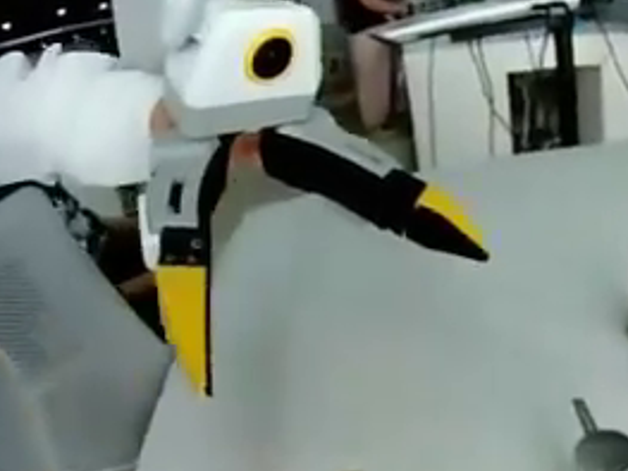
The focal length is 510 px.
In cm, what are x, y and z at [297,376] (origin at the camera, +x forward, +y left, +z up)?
(30.7, 1.3, -8.5)

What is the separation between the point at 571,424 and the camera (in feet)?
0.676

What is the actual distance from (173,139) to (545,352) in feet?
0.758

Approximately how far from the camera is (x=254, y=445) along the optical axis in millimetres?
262

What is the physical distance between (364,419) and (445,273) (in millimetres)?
147

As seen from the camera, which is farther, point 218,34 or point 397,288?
point 397,288

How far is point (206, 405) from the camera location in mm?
305

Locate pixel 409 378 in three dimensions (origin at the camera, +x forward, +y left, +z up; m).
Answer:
(0.273, -0.051, -0.080)

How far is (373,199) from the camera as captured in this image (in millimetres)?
265

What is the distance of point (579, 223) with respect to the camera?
1.230ft

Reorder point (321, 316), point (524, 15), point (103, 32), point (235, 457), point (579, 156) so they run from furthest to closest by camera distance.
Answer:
point (103, 32)
point (524, 15)
point (579, 156)
point (321, 316)
point (235, 457)

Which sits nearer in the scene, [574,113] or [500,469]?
[500,469]

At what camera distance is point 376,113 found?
3.593m

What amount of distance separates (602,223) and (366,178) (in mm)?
228

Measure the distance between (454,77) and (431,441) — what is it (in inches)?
53.26

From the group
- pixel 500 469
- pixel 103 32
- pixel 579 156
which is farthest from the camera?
pixel 103 32

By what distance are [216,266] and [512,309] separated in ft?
0.949

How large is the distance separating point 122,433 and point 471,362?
0.234 m

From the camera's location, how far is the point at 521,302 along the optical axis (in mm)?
304

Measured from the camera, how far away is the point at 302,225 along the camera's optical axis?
20.40 inches

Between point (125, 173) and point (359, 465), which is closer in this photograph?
point (359, 465)

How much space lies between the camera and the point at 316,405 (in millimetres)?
277

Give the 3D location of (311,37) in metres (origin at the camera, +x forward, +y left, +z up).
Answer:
(0.237, 0.007, 0.095)
